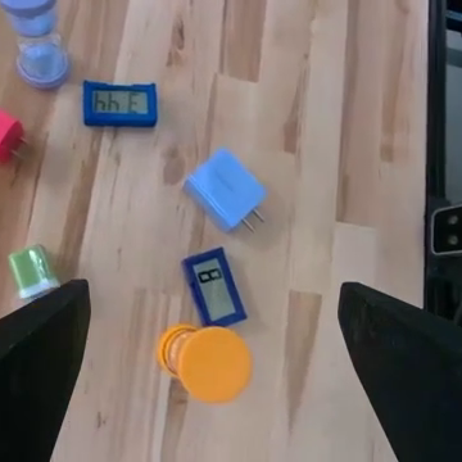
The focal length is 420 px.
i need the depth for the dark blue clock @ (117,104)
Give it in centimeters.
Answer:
About 35.3 cm
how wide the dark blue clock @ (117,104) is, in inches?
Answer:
About 1.4 in
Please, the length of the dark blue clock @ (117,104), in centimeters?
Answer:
About 6.2 cm
